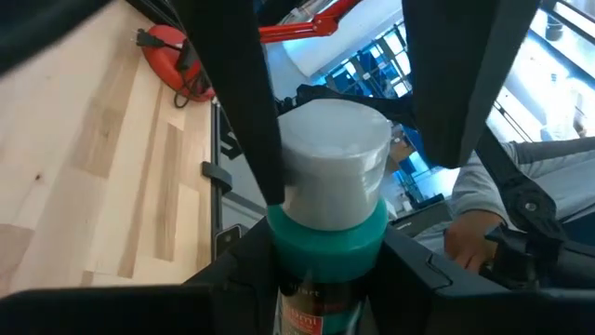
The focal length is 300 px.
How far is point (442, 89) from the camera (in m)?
0.070
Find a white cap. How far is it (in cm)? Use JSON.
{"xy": [336, 130], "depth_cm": 7.1}
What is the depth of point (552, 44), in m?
3.447
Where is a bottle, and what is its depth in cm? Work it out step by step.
Pixel: (329, 220)
Edges: (267, 215), (386, 219)
Apparent size = √((386 − 267)² + (219 − 215)²) = 119 px
Physical size ≈ 3.2 cm
Distance from the camera = focal length × physical size ÷ apparent size = 300 × 3.2 ÷ 119 = 8.1 cm
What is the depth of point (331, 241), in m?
0.076
